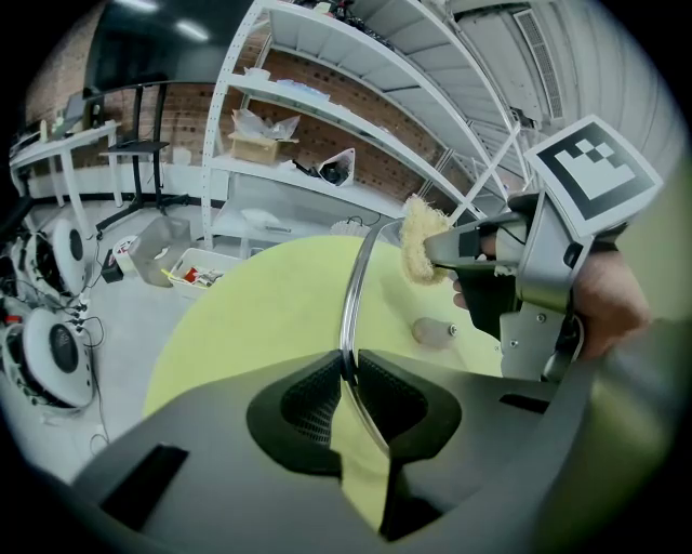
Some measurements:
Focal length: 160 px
(1) Tell me how far into the scene point (342,262) sits, measured from the camera.
Solution: Maybe 23.6 centimeters.
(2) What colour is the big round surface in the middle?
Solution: It is a pale yellow-green.
(3) Point (216,240) is it farther from camera than point (446,227)?
Solution: Yes.
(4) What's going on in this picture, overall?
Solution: Seen through a fisheye lens, a gripper holds a curved shiny metal piece while a person's hand works a second gripper holding a fuzzy tan object in a room with shelves and a brick wall.
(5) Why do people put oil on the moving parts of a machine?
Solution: Oil reduces friction, so the parts move smoothly and wear down more slowly.
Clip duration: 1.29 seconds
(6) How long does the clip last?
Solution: The clip lasts 1.29 seconds.
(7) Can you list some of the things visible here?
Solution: Grippers, a hand, shelves, a round table, a cardboard box, bins, a brick wall
